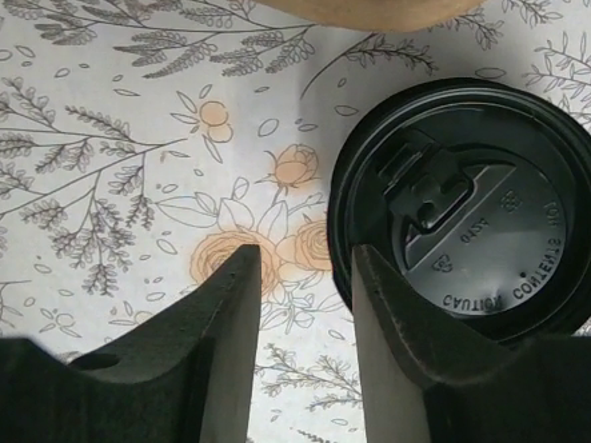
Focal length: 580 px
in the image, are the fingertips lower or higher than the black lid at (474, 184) lower
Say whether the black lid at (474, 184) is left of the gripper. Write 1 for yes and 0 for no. 0
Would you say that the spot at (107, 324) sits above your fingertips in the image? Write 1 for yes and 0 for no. 0
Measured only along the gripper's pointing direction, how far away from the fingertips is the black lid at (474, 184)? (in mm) 35 millimetres
